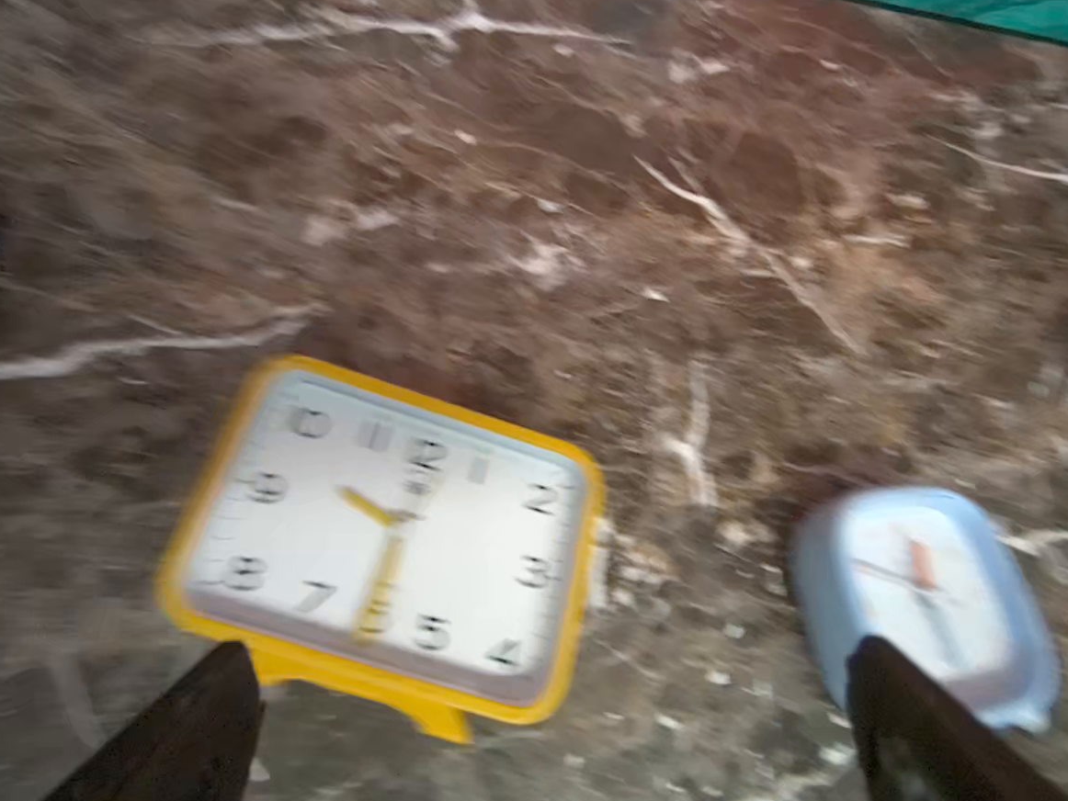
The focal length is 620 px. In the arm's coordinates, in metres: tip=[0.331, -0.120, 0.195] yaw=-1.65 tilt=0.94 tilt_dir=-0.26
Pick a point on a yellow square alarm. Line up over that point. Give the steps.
Yellow square alarm: pixel (386, 541)
Where the gripper would land: (452, 651)
Error right in the image: about -0.027 m
Error up in the image: about 0.036 m
Image right, in the arm's axes = (cos(yaw), sin(yaw)) = (cos(-1.65), sin(-1.65)) = (-0.079, -0.997)
Image up, in the arm's axes = (-sin(yaw), cos(yaw)) = (0.997, -0.079)
Move = error right * image right + error up * image up = -0.027 * (-0.079, -0.997) + 0.036 * (0.997, -0.079) = (0.038, 0.024) m
New position = tip + move = (0.331, -0.120) + (0.038, 0.024) = (0.369, -0.096) m
Distance to move = sqrt(0.038^2 + 0.024^2) = 0.045 m
Lined up to begin with (within 0.02 m)? 0.045 >= 0.02, so no
